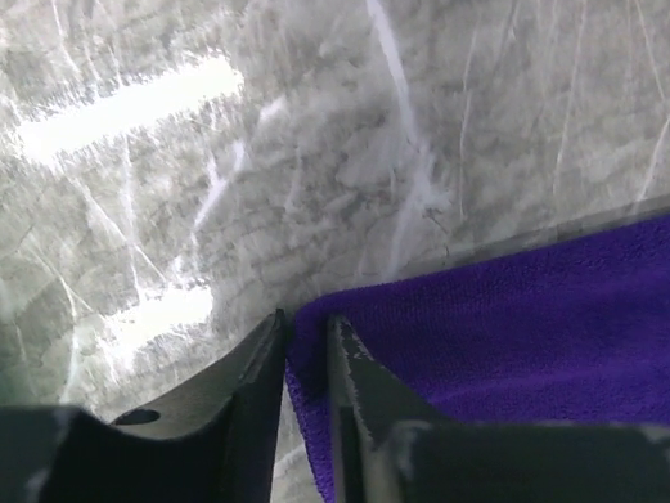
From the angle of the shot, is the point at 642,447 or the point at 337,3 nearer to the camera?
the point at 642,447

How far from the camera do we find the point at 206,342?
152mm

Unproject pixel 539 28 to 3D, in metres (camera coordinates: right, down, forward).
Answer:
(0.052, -0.056, 0.129)

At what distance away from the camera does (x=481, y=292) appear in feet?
0.495

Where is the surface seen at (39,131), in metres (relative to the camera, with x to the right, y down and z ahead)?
(-0.075, -0.030, 0.126)

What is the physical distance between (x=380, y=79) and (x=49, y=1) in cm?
8.1

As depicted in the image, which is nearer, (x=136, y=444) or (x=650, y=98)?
(x=136, y=444)

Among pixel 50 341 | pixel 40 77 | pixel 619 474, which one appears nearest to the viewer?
pixel 619 474

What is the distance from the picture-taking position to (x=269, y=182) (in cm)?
13.6

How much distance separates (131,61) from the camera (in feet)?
0.402

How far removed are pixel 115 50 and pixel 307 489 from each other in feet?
0.494

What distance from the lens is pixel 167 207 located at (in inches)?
5.36

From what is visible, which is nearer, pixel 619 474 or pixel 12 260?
pixel 619 474

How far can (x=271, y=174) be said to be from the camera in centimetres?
13.6

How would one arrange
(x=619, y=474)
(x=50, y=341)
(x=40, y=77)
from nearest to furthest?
1. (x=619, y=474)
2. (x=40, y=77)
3. (x=50, y=341)

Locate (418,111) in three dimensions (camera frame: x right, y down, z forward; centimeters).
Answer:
(2.2, -3.7, 13.4)

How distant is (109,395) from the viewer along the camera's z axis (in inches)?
6.11

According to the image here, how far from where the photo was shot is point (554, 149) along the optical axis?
0.141 m

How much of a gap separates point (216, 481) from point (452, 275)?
10.5cm

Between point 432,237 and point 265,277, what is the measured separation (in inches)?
1.96

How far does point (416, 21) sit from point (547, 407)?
0.127 meters

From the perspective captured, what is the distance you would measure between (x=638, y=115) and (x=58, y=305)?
0.172 m

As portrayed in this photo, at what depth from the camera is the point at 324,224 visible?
142 mm
